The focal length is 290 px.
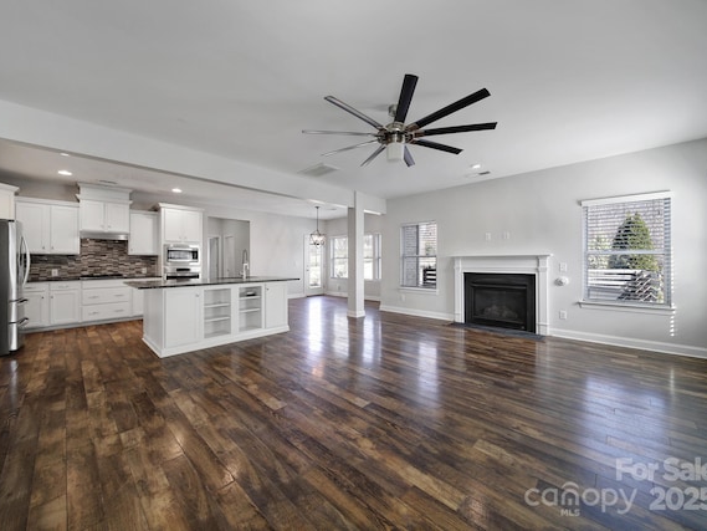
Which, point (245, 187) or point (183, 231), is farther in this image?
point (183, 231)

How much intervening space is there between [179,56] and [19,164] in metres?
4.49

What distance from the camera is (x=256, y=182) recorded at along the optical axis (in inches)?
186

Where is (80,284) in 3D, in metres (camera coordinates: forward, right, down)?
(5.37, -5.11, 0.35)

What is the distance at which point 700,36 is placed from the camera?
2.09 metres

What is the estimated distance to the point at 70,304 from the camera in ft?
17.3

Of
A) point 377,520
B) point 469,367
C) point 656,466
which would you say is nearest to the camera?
point 377,520

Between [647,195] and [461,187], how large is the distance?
8.90 feet

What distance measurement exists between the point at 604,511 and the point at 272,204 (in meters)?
7.80

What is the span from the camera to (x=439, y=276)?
640 centimetres

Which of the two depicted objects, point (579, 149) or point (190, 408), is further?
point (579, 149)

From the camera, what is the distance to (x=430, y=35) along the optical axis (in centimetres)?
203

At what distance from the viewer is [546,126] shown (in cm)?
342

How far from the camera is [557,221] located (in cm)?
495

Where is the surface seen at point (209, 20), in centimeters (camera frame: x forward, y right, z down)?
(187, -93, -157)

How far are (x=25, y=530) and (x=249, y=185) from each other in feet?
13.6

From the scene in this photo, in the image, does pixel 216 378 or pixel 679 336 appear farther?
pixel 679 336

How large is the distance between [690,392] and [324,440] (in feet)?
11.4

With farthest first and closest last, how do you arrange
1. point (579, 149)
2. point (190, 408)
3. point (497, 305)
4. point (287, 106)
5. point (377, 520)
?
point (497, 305)
point (579, 149)
point (287, 106)
point (190, 408)
point (377, 520)

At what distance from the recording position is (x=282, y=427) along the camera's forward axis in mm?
2185

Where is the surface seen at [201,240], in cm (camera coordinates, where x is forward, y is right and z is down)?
(685, -358, -58)

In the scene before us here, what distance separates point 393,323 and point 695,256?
427cm

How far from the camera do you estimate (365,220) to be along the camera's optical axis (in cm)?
926
